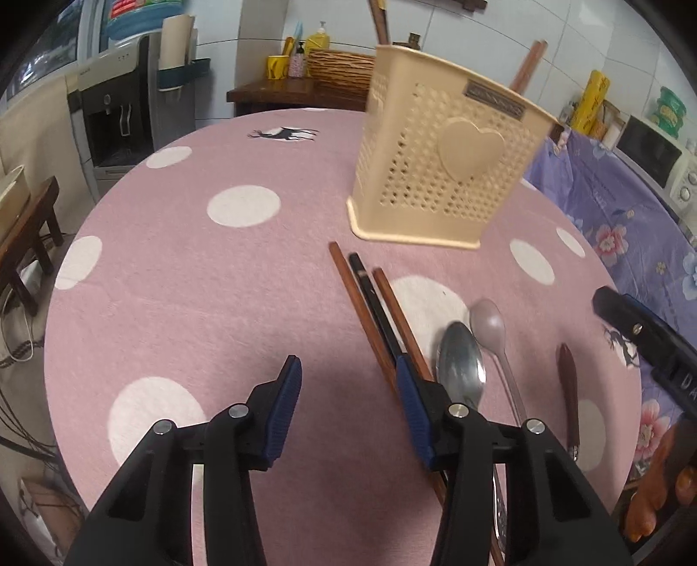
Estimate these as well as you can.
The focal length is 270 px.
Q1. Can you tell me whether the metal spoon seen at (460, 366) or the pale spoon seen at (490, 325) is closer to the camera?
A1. metal spoon

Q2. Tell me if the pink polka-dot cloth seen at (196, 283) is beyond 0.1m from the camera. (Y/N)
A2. Y

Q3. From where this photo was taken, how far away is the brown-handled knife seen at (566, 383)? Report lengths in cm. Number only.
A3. 15.9

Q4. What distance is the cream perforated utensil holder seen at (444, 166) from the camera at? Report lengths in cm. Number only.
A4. 16.8

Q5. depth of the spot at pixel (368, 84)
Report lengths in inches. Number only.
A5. 23.4

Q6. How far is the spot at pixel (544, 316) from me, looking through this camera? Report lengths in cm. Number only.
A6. 20.8

